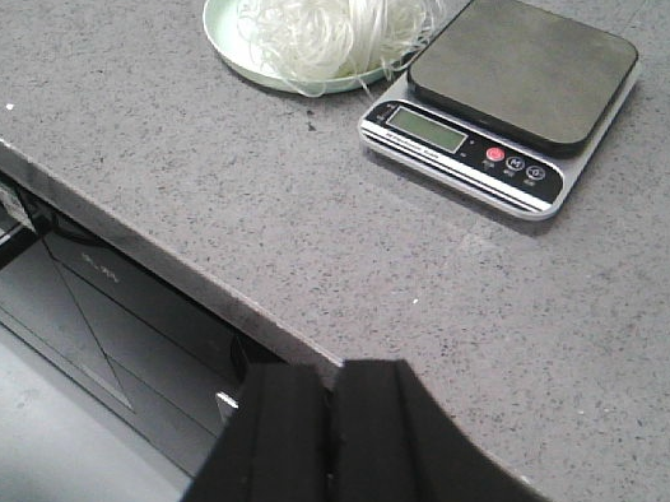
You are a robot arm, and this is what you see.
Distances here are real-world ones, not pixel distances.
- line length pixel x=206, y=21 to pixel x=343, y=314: 29.0 cm
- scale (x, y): x=510, y=91
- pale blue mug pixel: No pale blue mug in view
